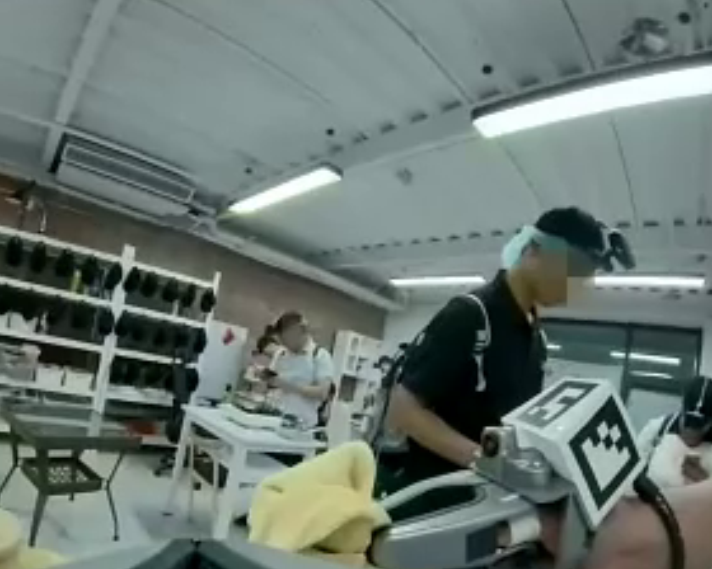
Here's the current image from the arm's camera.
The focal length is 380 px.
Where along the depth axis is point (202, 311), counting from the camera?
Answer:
around 386.0 centimeters
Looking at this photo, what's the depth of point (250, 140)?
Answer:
around 318.4 centimeters
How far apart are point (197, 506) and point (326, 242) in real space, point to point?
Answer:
around 394.0 centimeters
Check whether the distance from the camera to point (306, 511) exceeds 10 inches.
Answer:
no
